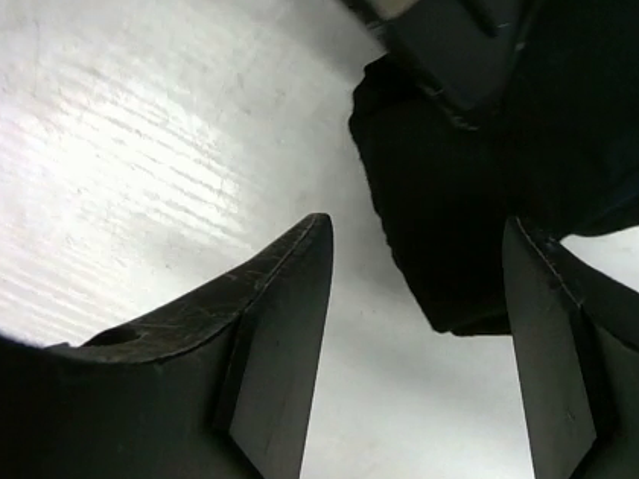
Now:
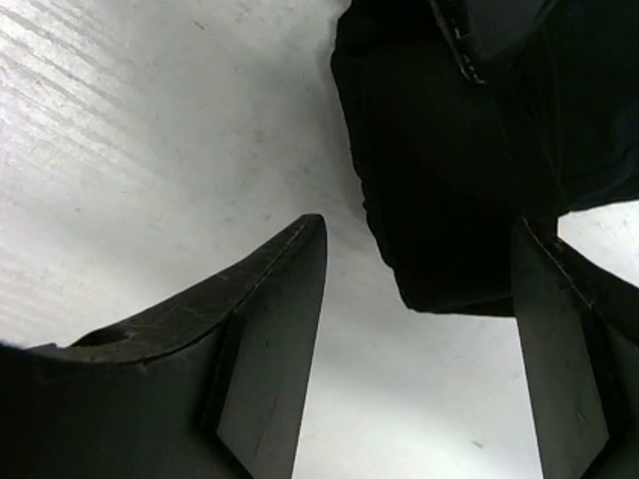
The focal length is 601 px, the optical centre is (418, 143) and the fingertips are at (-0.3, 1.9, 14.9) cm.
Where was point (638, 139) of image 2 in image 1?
[636, 163]
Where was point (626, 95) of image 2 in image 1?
[617, 124]
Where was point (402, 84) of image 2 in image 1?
[401, 136]
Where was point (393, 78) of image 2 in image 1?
[393, 132]
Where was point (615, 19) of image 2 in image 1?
[597, 59]
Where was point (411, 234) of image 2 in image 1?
[422, 263]
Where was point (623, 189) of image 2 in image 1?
[635, 211]
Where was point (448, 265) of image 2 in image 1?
[455, 287]
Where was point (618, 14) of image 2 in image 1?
[599, 55]
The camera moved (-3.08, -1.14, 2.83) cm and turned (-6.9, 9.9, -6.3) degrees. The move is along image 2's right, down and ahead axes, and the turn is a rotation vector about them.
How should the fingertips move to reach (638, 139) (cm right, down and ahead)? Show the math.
Match in image 1: (636, 163)
Lens distortion: small
With the camera's turn undone = (636, 163) rotated by (6.9, -9.9, 6.3) degrees = (525, 108)
Parallax in x = 525 - 638 = -113 px
Pixels from centre = 525 - 418 = 107 px
Depth = (focal length · move right - pixels from centre · move ahead) / parallax = (601 · (-3.08) - 107 · 2.83) / (-113) = (-1851.08 - 302.81) / (-113) = -2153.89 / (-113) = 19.1 cm
Right of the camera = (x - centre x) · depth / focal length = (638 - 418) · 19.1 / 601 = 7.0 cm
Down from the camera = (y - centre y) · depth / focal length = (139 - 143) · 19.1 / 601 = -0.1 cm
Offset = (right, down, depth) - fingertips = (7.0, -0.1, 19.1) - (-0.3, 1.9, 14.9) = (7.3, -2.0, 4.2) cm
Between the fingers? no
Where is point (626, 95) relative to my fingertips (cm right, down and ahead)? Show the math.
Match in image 1: (617, 124)
Lens distortion: small
With the camera's turn undone = (617, 124) rotated by (6.9, -9.9, 6.3) degrees = (513, 69)
Parallax in x = 513 - 626 = -113 px
Pixels from centre = 513 - 418 = 95 px
Depth = (focal length · move right - pixels from centre · move ahead) / parallax = (601 · (-3.08) - 95 · 2.83) / (-113) = (-1851.08 - 268.85) / (-113) = -2119.93 / (-113) = 18.8 cm
Right of the camera = (x - centre x) · depth / focal length = (626 - 418) · 18.8 / 601 = 6.5 cm
Down from the camera = (y - centre y) · depth / focal length = (95 - 143) · 18.8 / 601 = -1.5 cm
Offset = (right, down, depth) - fingertips = (6.5, -1.5, 18.8) - (-0.3, 1.9, 14.9) = (6.8, -3.4, 3.9) cm
Between the fingers? no
